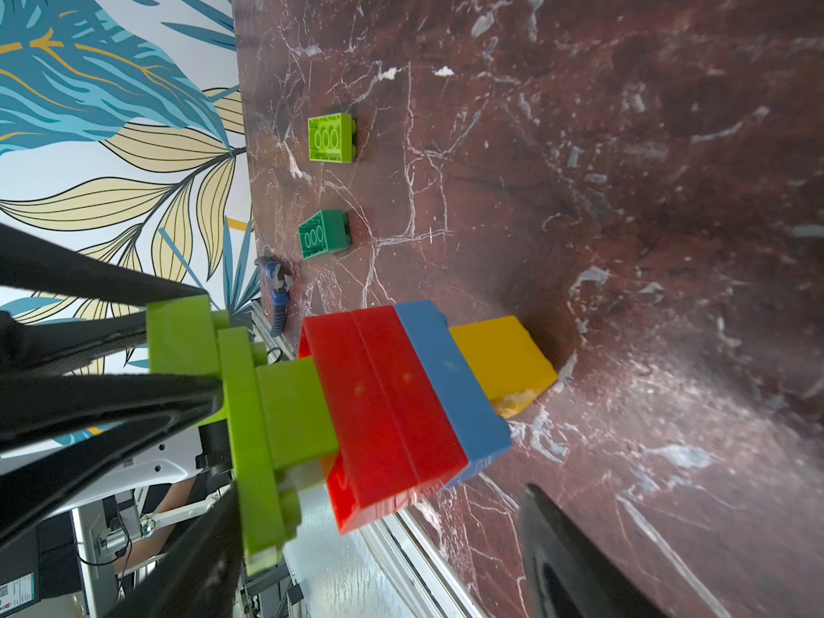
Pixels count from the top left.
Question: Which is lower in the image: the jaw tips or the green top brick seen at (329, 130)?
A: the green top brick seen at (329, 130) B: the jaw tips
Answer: B: the jaw tips

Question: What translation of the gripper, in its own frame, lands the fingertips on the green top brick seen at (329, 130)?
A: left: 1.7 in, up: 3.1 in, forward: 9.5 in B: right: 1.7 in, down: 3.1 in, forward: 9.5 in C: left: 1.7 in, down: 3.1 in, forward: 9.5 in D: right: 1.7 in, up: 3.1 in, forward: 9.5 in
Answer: A: left: 1.7 in, up: 3.1 in, forward: 9.5 in

